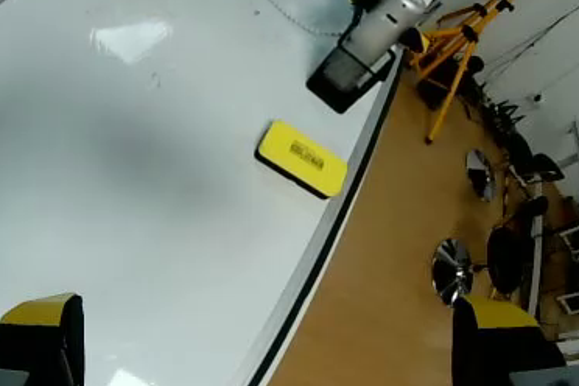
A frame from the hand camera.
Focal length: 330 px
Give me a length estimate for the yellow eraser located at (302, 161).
4.5 inches

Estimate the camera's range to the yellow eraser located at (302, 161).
15.1 inches

